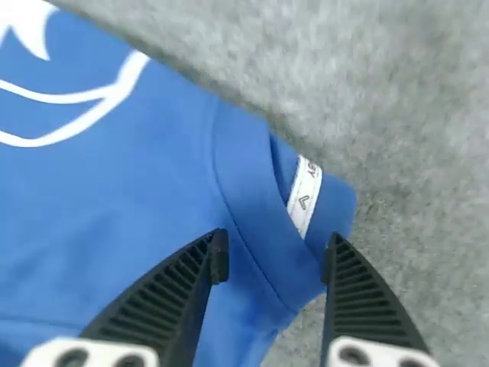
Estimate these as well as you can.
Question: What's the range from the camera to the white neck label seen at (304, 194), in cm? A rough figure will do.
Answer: Somewhere near 14cm.

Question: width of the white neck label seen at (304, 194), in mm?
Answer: I'd say 11mm.

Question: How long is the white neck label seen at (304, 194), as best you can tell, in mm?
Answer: close to 26mm

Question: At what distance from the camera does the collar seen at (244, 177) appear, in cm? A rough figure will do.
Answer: About 13cm from the camera.

